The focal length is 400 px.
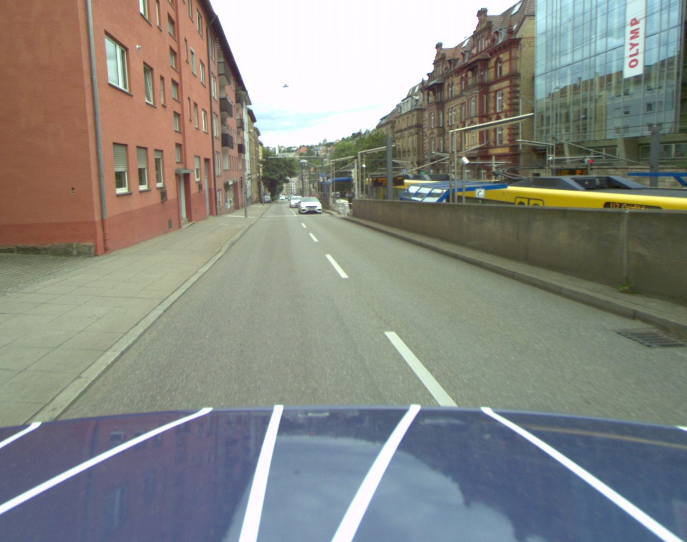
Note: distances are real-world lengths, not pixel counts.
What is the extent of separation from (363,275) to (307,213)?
27.4 m

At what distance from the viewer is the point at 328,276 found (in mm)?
8560

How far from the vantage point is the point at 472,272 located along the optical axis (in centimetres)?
882

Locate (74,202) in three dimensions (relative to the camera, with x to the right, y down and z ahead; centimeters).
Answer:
(-618, -151, 827)

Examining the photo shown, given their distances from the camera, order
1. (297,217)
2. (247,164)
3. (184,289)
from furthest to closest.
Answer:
(247,164) > (297,217) > (184,289)

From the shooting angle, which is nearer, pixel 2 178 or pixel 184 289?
pixel 184 289

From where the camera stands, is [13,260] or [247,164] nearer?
[13,260]

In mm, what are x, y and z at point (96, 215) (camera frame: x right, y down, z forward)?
(-5825, -1237, 8612)

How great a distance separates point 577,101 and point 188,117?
31.7 m

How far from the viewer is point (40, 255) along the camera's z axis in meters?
8.34

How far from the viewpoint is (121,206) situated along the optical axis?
10068 millimetres

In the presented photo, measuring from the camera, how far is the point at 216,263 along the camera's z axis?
966 cm

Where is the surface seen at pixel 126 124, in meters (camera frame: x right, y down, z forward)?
(-6.21, -4.10, 10.21)

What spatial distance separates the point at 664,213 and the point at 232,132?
33.4 metres

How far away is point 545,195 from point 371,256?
5.50 metres

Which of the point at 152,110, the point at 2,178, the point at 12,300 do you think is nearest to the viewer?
the point at 12,300

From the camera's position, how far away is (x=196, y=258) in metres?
10.1

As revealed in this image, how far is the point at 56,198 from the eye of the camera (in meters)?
8.19

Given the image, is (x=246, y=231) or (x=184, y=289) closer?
(x=184, y=289)

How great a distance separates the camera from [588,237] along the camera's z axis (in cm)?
643

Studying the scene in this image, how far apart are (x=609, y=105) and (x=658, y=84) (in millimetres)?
6063

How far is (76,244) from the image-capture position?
851cm

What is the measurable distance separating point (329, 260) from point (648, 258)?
6432mm
